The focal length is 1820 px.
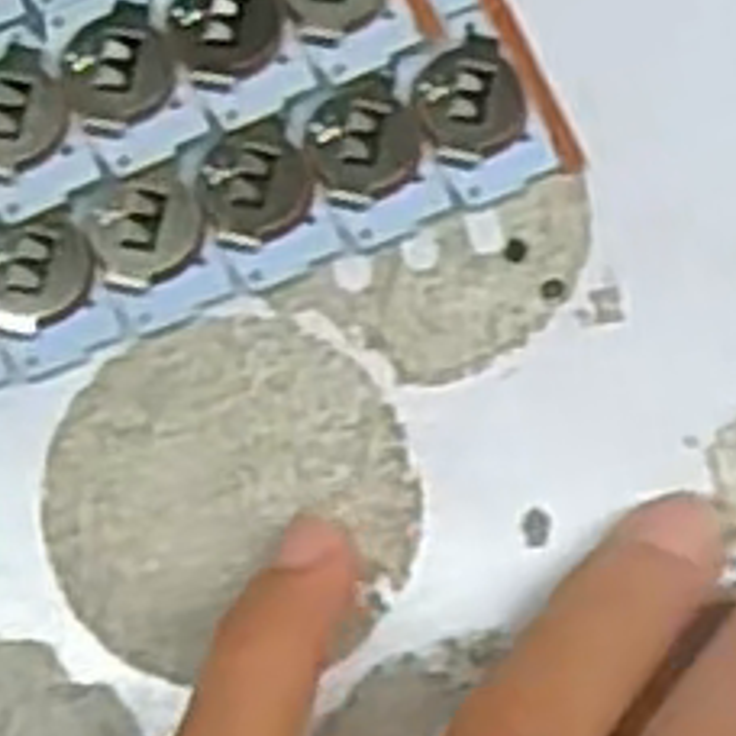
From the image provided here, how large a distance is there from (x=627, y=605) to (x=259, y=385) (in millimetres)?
64

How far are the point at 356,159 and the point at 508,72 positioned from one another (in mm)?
28

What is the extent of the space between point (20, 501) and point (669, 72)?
0.123 meters

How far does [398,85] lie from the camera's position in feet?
0.931

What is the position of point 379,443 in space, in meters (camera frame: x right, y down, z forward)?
(0.002, 0.011, 0.278)

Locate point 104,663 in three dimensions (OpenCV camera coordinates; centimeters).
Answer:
(-3.8, 4.3, 26.7)

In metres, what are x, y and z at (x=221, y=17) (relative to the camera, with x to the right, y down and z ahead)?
(-0.023, -0.054, 0.279)

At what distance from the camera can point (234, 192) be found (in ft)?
0.913

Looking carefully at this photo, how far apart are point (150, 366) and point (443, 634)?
0.192 feet

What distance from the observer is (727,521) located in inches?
10.98

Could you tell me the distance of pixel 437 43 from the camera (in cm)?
28.5

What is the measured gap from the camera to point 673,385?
0.283 m

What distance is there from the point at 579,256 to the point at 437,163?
0.026m

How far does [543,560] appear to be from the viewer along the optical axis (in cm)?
27.6

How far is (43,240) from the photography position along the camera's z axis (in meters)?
0.274

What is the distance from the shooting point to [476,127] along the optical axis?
284 millimetres

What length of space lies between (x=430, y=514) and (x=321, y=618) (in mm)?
33

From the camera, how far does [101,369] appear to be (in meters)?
0.277
